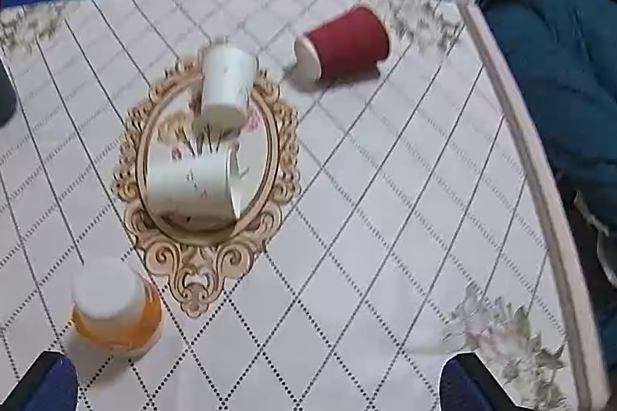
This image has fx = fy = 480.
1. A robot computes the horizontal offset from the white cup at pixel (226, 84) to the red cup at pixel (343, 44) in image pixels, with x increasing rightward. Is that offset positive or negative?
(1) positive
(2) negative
(1)
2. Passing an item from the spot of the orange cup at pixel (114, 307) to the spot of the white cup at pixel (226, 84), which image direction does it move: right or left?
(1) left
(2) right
(2)
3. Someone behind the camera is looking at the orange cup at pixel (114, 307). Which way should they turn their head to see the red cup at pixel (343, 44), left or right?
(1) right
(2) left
(1)
